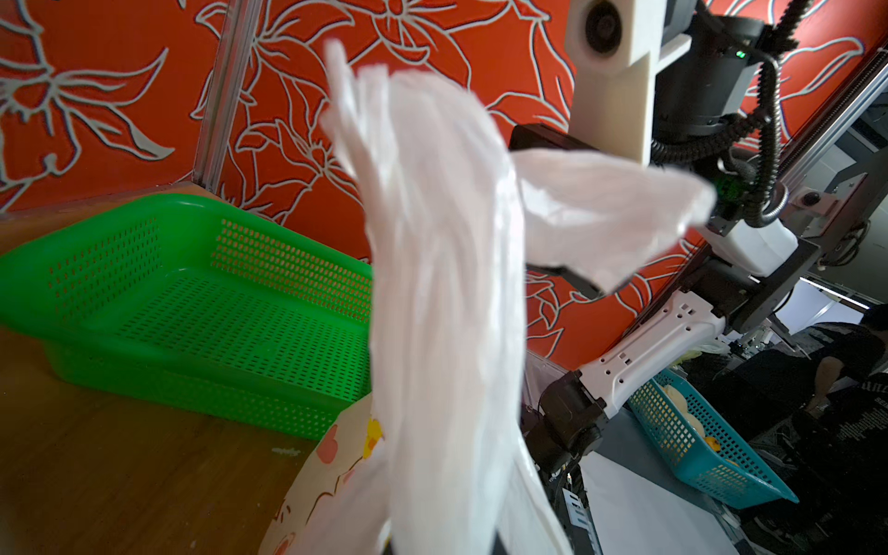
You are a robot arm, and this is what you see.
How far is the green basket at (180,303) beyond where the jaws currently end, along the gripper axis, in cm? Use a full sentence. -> Ignoring sideways offset, the green basket at (180,303) is ahead of the fingertips along the tool axis by 26.5 cm.
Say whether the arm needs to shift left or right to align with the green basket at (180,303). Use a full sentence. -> The green basket at (180,303) is positioned to the gripper's left.
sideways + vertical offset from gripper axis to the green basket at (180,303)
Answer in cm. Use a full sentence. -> Aligning the claw with the green basket at (180,303) in the gripper frame takes 33.5 cm left and 12.3 cm down.
